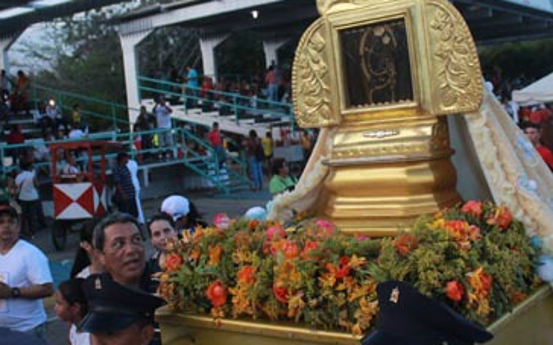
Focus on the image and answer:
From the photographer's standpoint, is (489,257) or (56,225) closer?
(489,257)

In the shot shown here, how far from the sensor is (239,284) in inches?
109

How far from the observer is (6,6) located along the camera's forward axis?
17.9 m

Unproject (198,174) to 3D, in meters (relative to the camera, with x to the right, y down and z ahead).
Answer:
(-2.03, 0.03, 19.17)

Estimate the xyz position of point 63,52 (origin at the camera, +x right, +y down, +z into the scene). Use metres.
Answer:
(-12.29, -6.93, 42.38)

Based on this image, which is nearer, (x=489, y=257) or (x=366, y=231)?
(x=489, y=257)

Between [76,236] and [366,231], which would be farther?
[76,236]

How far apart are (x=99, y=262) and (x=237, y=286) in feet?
4.81

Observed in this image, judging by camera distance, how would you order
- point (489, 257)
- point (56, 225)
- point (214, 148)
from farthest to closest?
point (214, 148) > point (56, 225) > point (489, 257)

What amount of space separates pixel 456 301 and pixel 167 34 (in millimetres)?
38220

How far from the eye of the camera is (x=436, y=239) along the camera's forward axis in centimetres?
267

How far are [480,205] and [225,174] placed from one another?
54.6ft

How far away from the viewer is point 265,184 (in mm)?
19924

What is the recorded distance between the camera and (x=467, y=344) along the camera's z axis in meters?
2.04

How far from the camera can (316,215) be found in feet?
12.9

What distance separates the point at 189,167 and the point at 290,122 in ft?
13.9

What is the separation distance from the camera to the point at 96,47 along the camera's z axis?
4146 centimetres

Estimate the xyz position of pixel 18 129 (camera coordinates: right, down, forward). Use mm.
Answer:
(-6072, -1011, 17469)

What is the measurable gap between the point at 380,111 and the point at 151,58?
121 feet

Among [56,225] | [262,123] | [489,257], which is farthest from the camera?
[262,123]

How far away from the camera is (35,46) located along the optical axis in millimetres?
42601

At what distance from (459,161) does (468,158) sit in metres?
0.06

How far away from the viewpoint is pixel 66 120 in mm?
20762
